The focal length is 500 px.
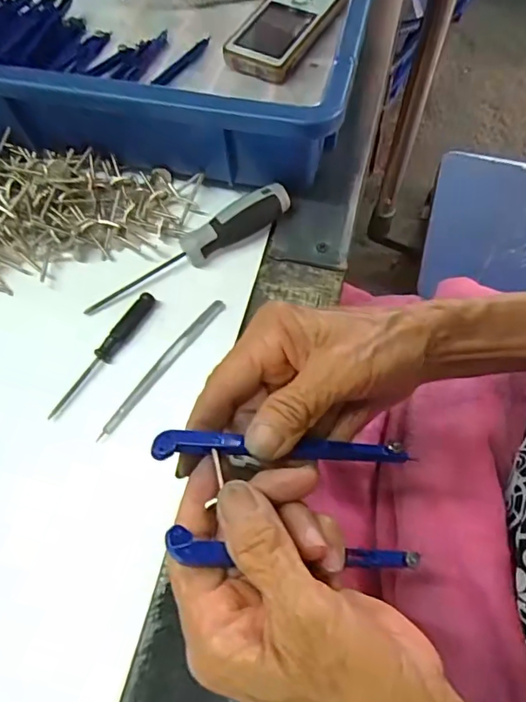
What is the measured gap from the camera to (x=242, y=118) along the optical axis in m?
0.28

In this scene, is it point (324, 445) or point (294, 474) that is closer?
point (294, 474)

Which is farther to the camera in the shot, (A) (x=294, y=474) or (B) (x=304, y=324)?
(B) (x=304, y=324)

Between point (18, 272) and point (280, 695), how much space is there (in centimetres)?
29.5

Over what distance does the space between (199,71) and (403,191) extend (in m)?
0.91

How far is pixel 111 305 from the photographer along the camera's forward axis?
316 mm

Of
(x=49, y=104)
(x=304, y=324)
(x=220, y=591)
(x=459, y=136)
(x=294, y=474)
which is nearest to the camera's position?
(x=220, y=591)

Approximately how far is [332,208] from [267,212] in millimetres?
46

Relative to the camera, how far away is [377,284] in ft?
3.68

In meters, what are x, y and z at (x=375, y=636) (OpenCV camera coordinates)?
(0.035, 0.088, 0.155)

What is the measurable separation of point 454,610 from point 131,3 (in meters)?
0.53

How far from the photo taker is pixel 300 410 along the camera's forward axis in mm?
213

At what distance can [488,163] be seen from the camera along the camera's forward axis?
110.0cm

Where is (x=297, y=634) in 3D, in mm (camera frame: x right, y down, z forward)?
(10, 85, 151)

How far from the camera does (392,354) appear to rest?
0.22 metres

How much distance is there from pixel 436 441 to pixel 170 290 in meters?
0.20

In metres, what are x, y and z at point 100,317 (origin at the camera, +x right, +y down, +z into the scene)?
(-0.101, -0.021, 0.313)

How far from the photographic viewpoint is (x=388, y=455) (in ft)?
0.78

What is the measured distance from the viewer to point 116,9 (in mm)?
448

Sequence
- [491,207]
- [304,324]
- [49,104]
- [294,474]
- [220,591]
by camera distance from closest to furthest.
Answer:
1. [220,591]
2. [294,474]
3. [304,324]
4. [49,104]
5. [491,207]

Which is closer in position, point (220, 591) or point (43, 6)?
point (220, 591)

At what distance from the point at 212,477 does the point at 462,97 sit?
4.943ft

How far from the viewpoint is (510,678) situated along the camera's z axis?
25.4 cm
